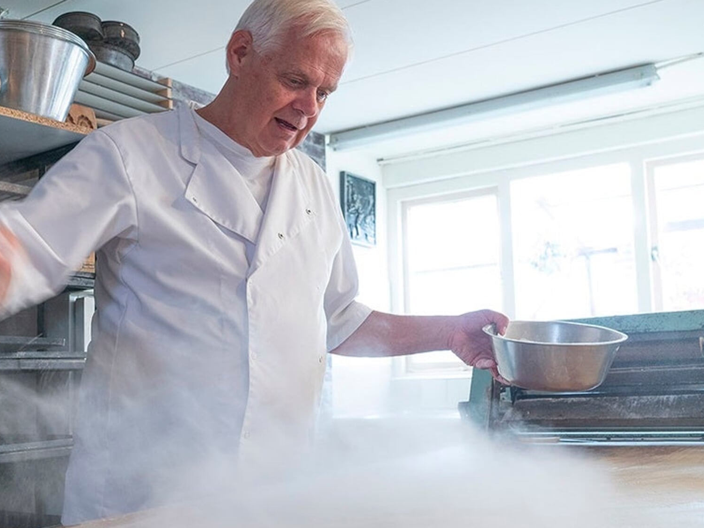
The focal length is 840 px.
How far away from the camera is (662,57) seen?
429cm

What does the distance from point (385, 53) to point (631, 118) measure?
72.6 inches

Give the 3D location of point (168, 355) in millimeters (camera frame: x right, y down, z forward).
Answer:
(-297, 148, 1371)

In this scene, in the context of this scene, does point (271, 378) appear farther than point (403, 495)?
Yes

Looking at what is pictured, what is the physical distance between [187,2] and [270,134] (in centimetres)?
232

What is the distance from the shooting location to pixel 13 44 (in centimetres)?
253

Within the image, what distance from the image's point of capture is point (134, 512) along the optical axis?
40.8 inches

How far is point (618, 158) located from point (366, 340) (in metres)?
3.99

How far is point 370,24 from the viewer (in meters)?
3.84

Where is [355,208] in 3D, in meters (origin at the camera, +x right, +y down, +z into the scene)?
(0.03, -0.38, 5.77)

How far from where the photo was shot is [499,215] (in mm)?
5690

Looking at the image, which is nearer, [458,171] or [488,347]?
[488,347]

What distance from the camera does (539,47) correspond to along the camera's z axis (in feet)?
13.5

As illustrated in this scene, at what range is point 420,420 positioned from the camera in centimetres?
488

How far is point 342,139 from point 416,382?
1.74 metres

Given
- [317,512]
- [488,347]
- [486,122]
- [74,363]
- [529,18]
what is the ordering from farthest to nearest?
[486,122] → [529,18] → [74,363] → [488,347] → [317,512]

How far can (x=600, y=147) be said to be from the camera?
207 inches

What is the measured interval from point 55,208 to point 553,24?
3119mm

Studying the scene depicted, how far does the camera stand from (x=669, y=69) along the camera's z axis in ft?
14.5

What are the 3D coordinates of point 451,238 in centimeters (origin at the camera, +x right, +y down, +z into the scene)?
(72, -18, 605)

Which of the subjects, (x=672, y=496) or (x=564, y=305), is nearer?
(x=672, y=496)

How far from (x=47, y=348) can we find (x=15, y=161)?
2.31 feet

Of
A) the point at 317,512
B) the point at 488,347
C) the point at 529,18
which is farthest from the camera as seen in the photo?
the point at 529,18
